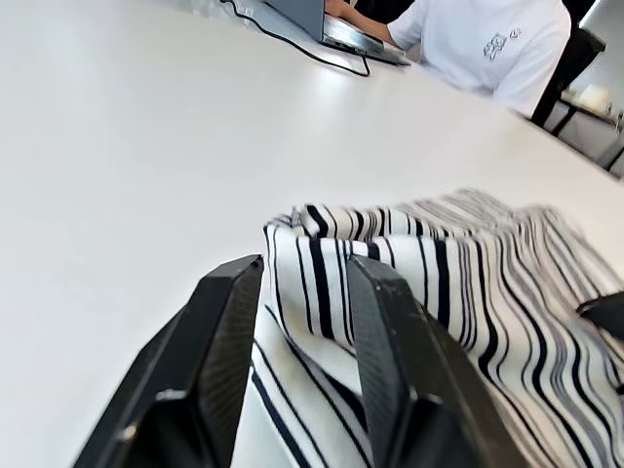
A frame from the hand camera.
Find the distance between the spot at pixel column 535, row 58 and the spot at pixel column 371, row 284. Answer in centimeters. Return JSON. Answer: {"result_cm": 107.1}
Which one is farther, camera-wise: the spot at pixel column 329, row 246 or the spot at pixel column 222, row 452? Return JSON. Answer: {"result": "spot at pixel column 329, row 246"}
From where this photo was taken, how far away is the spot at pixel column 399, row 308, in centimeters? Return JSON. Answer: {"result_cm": 6.7}
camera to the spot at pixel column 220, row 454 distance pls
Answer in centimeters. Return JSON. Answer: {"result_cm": 6.2}
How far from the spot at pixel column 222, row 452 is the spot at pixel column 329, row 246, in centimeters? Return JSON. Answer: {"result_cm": 7.4}
